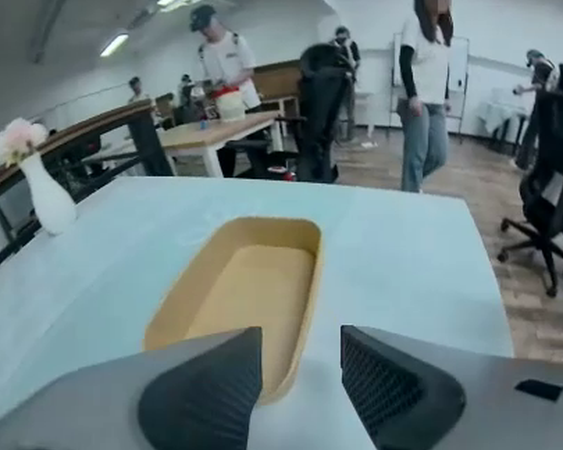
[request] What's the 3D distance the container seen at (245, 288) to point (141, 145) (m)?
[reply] Close to 1.017 m.
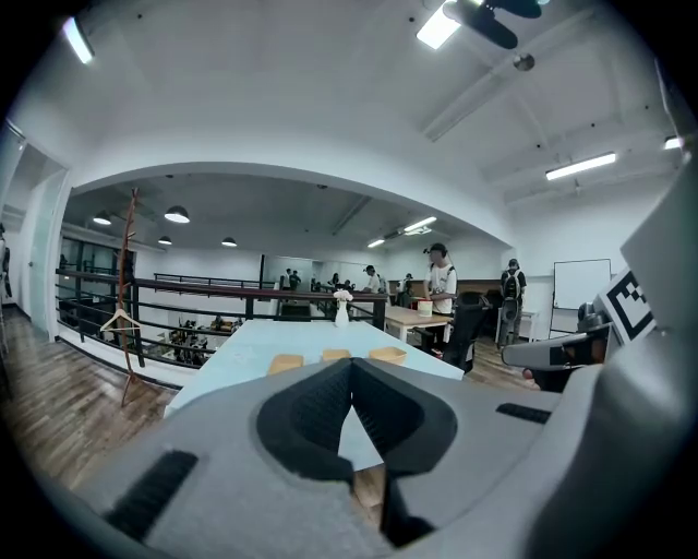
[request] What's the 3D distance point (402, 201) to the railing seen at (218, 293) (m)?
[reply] Close to 2.125 m.
